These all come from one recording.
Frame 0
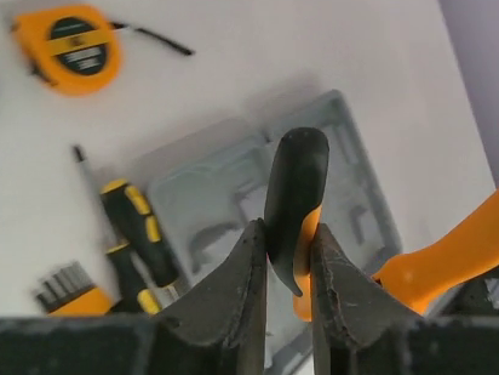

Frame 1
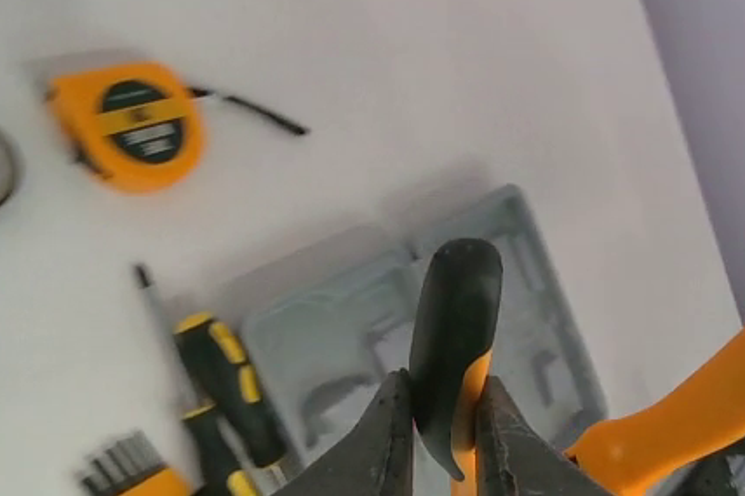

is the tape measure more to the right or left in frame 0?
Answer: left
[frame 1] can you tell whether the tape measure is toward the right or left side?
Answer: left
